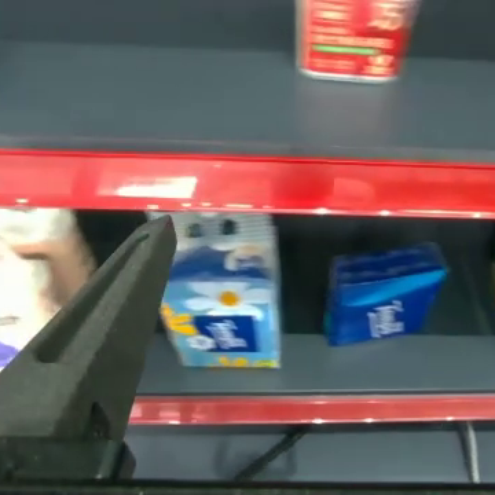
<question>If the blue tissue pack located at 384,282 were slid sideways to the nearer side edge of the photo, which edge would it reach, left or right?
A: left
B: right</question>
<answer>B</answer>
<question>After a top-bottom mirror of this image, would the blue tissue pack located at 384,282 sit in the right or left half?
A: right
B: left</question>
<answer>A</answer>
